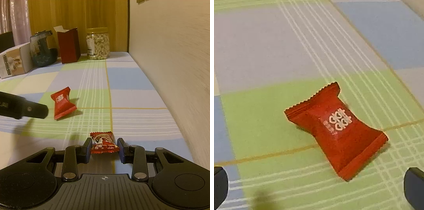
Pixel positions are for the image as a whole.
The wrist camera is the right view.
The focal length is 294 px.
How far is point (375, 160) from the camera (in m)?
0.22
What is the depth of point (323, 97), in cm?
22.3
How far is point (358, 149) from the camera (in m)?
0.21
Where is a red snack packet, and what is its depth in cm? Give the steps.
Pixel: (338, 136)
Edge pixels: (309, 98), (368, 162)
Apparent span = sqrt((368 - 309)^2 + (162 - 98)^2) = 87 px
Physical span: about 6.5 cm
Depth = focal length * physical span / apparent span = 294 * 6.5 / 87 = 22.0 cm
